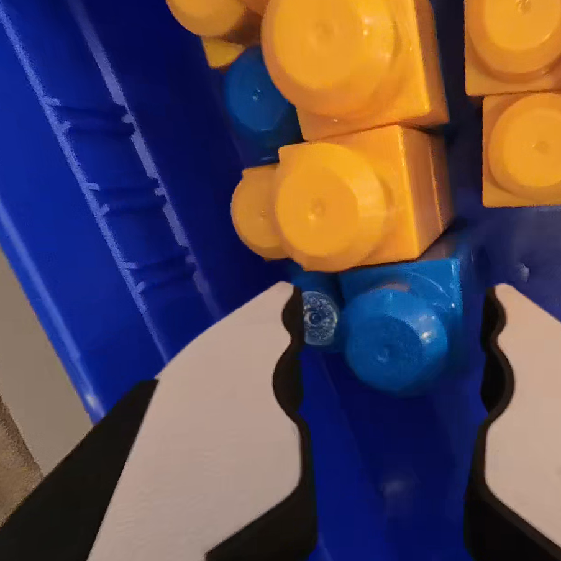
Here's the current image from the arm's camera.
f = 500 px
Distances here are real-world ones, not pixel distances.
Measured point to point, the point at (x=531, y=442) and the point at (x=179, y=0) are 14.2 centimeters apart.
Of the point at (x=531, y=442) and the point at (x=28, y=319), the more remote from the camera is the point at (x=28, y=319).
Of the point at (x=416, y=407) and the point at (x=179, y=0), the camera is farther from the point at (x=416, y=407).
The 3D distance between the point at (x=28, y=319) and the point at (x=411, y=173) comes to 24.0 centimeters.
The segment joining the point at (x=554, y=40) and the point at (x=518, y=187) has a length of 3.4 centimeters.
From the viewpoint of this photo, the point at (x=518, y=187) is 12.3 centimeters away.
